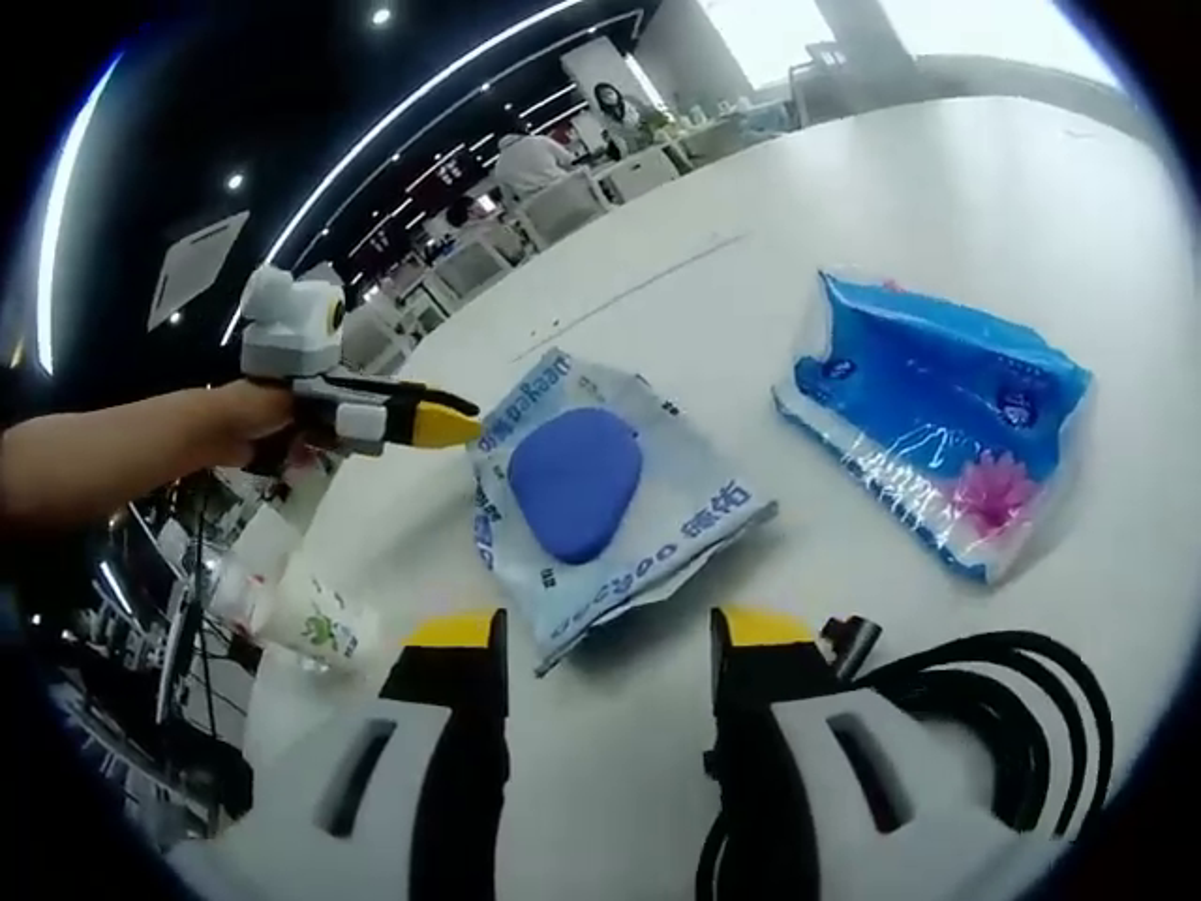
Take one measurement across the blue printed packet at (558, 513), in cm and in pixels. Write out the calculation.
Physical size ≈ 12.4 cm
Edge pixels: (490, 568), (681, 416)
Size in pixels = √((681 - 490)² + (568 - 416)²) = 244 px
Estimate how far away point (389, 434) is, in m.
0.220
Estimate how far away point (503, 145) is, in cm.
192.5
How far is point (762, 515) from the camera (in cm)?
13.0
